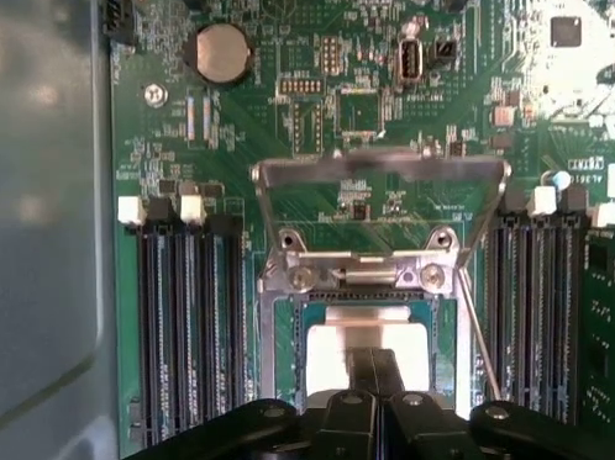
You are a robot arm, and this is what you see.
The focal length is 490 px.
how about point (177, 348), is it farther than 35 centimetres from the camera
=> no
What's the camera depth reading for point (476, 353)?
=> 17.4 centimetres
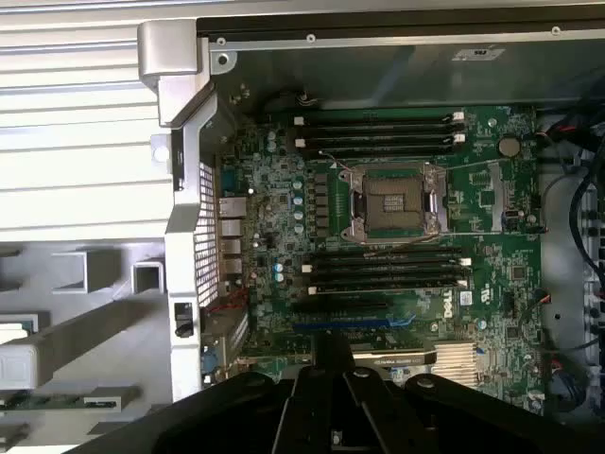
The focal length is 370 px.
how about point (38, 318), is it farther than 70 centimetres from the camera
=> no
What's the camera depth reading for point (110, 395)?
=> 35.3 centimetres
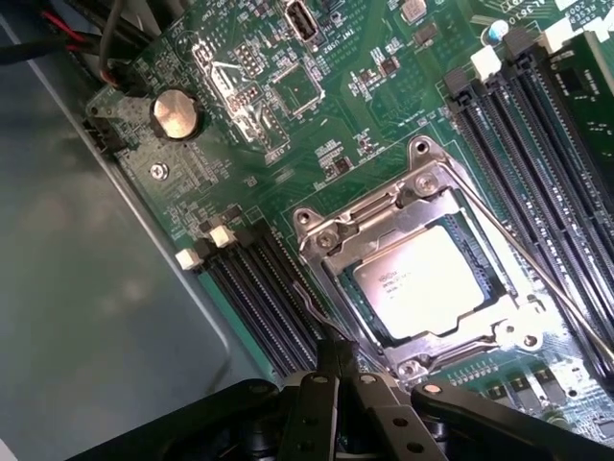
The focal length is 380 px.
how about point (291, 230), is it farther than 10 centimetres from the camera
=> yes
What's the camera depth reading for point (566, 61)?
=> 11.6 centimetres
